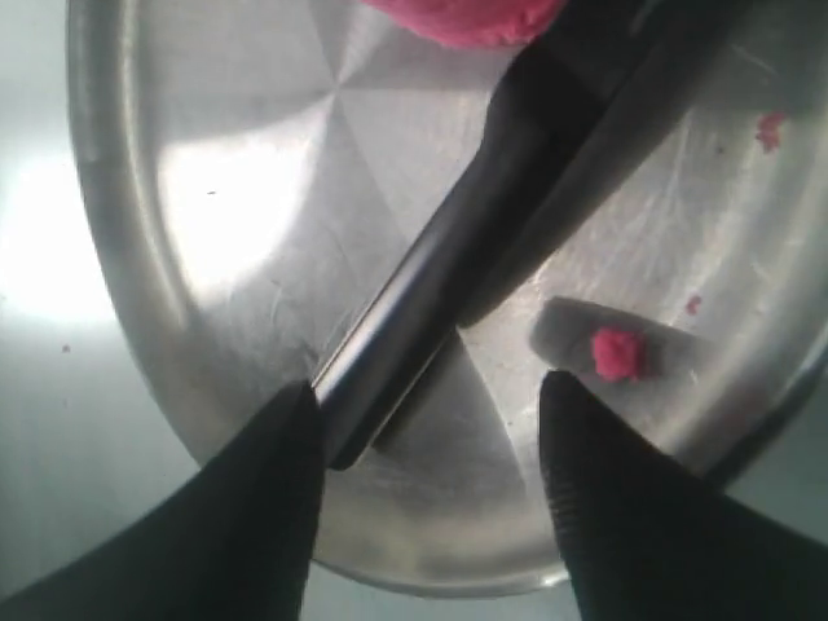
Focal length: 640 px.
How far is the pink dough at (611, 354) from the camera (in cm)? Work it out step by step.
Real size ≈ 1.1 cm
Edges: (593, 354), (643, 354)
Apparent size = 643 - 593 = 50 px
Distance from the camera = focal length * real size / apparent size = 640 * 1.1 / 50 = 14.1 cm
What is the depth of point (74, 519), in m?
0.328
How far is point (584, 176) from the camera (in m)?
0.142
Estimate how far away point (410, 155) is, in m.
0.173
